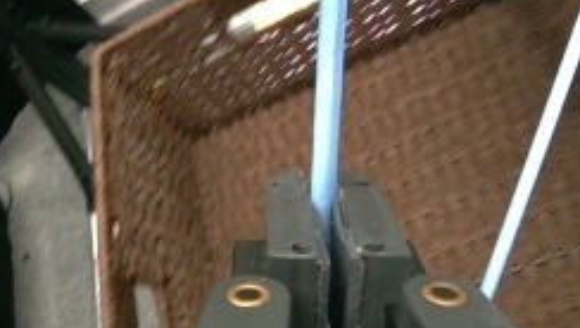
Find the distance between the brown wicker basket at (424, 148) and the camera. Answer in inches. 13.5
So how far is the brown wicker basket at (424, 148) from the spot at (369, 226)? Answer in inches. 10.5
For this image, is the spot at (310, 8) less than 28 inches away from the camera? yes
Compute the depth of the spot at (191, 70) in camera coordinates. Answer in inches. 14.2
